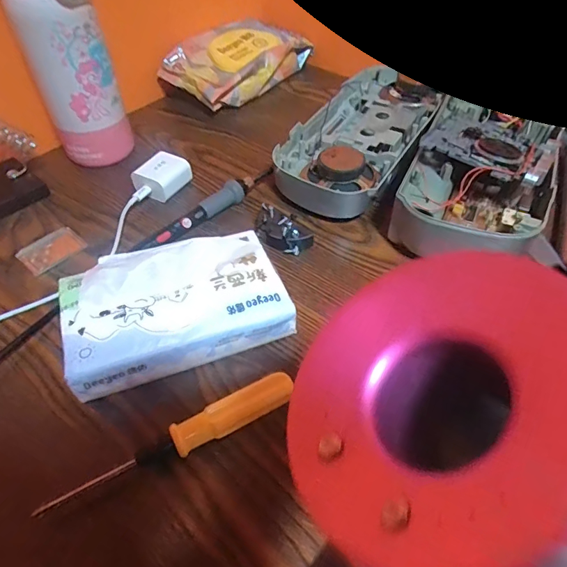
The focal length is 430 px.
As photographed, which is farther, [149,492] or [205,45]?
[205,45]

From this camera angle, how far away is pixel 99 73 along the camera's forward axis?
38.2 centimetres

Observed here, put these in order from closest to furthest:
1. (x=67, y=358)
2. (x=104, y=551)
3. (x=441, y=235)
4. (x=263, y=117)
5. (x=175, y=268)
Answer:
(x=104, y=551) < (x=67, y=358) < (x=175, y=268) < (x=441, y=235) < (x=263, y=117)

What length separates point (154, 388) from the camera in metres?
0.294

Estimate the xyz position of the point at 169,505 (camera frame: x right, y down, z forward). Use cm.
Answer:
(-6.5, 12.6, 24.3)

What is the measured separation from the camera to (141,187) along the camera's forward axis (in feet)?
1.332

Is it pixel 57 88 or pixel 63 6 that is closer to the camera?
pixel 63 6

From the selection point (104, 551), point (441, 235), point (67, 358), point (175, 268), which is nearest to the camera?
point (104, 551)

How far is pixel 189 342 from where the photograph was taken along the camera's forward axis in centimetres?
28.0

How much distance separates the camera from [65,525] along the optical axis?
0.796 ft

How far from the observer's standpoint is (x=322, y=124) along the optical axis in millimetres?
472

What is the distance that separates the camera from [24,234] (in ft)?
1.256

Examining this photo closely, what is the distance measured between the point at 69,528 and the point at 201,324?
13.6 cm

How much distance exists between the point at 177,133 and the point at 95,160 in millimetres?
105

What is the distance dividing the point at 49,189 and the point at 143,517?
1.058 ft

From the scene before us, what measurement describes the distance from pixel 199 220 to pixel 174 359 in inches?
5.98

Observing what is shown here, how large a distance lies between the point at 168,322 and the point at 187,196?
0.198 metres

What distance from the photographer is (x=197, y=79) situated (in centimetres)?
50.2

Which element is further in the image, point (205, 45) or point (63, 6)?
point (205, 45)

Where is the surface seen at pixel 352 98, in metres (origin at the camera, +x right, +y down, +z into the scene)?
(0.083, -0.224, 0.517)

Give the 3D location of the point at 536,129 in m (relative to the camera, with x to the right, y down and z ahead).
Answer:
(0.249, -0.151, 0.420)

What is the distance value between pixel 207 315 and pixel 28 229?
0.711 feet

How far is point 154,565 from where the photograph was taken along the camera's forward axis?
0.745 feet
